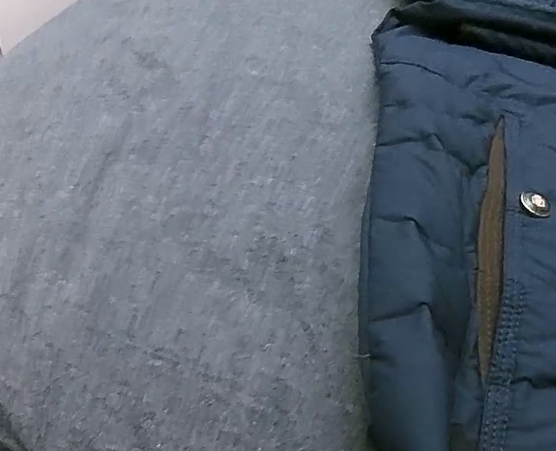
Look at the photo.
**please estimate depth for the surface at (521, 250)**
15.9 centimeters.

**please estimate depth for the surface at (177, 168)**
23.6 centimeters.

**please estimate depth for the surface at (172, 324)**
17.7 centimeters.

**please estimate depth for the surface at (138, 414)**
15.4 centimeters.

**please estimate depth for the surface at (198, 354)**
16.8 centimeters.

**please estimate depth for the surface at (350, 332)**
17.0 centimeters.

